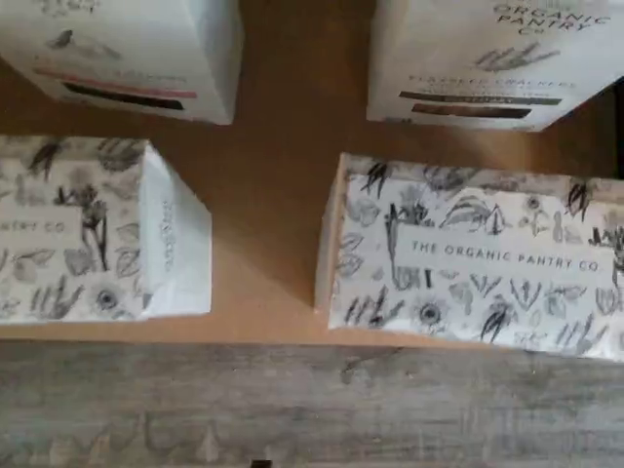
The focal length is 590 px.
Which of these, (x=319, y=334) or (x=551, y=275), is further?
(x=319, y=334)

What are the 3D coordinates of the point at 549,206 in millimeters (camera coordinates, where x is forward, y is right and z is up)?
(210, 82, 14)

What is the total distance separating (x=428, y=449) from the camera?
1.488ft

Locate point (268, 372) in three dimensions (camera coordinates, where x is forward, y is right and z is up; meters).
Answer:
(0.453, -0.040, -0.099)

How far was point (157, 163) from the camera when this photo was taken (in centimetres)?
21.9

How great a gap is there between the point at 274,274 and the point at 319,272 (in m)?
0.052

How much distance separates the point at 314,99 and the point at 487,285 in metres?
0.235

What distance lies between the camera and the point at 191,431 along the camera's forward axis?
1.457 ft

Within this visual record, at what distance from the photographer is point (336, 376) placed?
17.97 inches

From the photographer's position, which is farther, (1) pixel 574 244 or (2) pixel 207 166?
(2) pixel 207 166

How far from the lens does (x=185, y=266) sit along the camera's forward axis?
0.274 m

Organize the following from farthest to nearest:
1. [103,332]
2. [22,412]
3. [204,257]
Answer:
1. [22,412]
2. [103,332]
3. [204,257]

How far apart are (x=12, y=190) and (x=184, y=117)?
0.194 metres

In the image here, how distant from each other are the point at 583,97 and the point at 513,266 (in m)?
0.180

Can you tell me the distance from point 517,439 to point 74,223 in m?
0.383

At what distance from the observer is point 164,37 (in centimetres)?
26.7

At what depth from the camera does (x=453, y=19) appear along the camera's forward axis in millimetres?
258

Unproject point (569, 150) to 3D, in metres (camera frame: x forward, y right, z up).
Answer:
(0.407, 0.172, 0.065)

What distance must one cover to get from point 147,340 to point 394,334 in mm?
161

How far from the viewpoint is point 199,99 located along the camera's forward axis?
1.130 feet

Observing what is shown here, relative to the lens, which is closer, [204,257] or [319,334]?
[204,257]

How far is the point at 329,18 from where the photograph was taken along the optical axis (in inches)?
16.12

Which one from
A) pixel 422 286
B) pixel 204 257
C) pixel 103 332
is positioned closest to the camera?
pixel 422 286
